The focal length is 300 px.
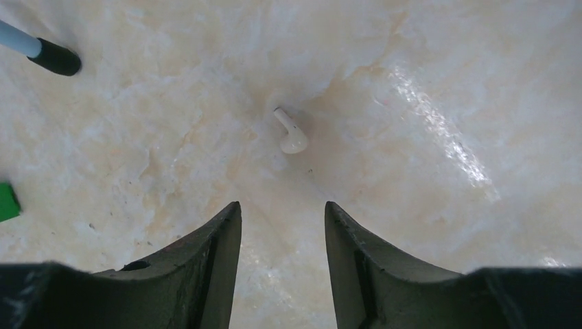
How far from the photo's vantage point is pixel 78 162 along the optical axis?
0.795 feet

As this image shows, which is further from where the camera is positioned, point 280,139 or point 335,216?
point 280,139

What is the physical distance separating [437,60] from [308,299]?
7.38 inches

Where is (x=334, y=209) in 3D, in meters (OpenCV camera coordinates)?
(0.019, 0.019, 0.130)

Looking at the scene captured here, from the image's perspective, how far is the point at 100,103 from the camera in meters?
0.226

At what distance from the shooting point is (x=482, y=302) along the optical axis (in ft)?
0.115

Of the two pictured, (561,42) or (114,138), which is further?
(114,138)

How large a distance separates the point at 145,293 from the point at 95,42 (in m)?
0.236

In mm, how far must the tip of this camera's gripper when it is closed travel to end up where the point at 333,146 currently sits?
67

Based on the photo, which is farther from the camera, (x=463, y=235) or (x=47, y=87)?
(x=47, y=87)

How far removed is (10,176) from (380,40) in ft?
1.066

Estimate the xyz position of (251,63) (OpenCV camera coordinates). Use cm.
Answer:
(-2.6, -6.9, 19.7)

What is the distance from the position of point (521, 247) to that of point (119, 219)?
0.297 meters

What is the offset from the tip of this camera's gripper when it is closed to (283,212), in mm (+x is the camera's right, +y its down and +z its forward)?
(-2, 13, 66)

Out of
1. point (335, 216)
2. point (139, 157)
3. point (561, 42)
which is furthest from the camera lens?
point (139, 157)

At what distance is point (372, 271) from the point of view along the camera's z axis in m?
0.069

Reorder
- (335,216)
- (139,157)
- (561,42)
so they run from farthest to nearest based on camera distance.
1. (139,157)
2. (561,42)
3. (335,216)

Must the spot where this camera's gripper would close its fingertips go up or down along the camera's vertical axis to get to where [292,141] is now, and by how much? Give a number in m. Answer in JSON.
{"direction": "up", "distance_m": 0.037}

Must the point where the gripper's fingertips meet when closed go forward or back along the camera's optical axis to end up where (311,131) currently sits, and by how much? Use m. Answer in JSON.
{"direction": "forward", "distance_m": 0.050}

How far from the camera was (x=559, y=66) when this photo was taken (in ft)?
0.535

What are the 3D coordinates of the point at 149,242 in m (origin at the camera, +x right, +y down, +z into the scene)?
(-0.117, 0.064, 0.245)

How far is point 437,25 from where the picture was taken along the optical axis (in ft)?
0.559

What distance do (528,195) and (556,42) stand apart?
8.8 cm

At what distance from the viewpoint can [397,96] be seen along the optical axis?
0.600 feet

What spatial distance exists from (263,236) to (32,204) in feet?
0.707

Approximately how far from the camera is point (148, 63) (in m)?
0.211

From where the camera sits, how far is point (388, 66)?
0.592 ft
